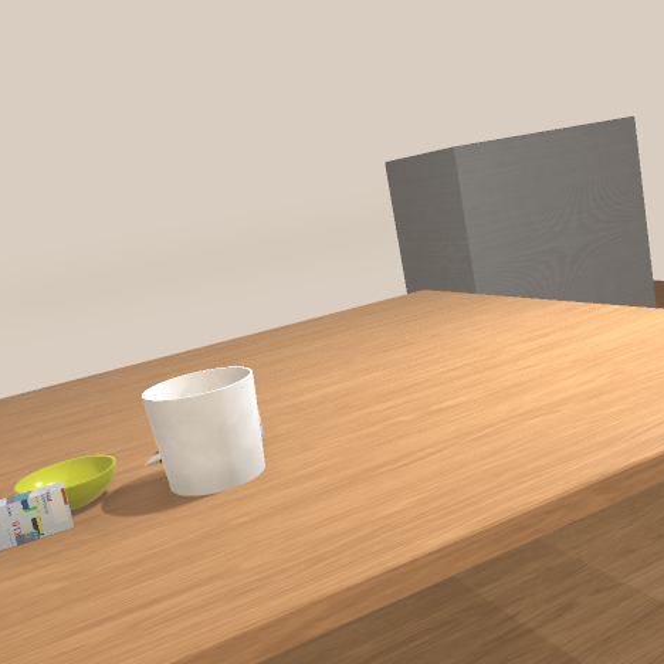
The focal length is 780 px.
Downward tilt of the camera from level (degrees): 10
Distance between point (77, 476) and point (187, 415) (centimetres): 20.9
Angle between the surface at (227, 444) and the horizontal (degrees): 86
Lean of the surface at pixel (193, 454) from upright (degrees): 4
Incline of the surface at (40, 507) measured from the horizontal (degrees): 90
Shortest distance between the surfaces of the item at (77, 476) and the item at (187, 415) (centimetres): 5.4
